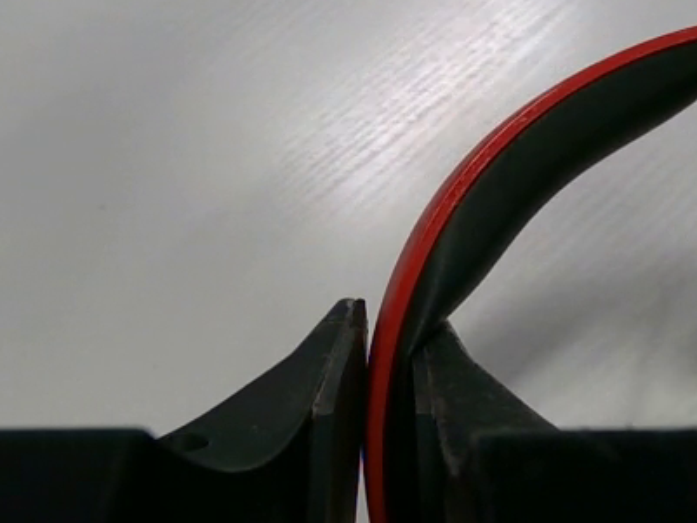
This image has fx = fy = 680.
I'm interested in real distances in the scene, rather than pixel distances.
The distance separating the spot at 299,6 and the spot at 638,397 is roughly 7.9 in.
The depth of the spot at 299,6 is 10.7 in.
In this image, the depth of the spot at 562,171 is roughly 4.8 in.
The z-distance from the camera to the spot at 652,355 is 9.6 in.
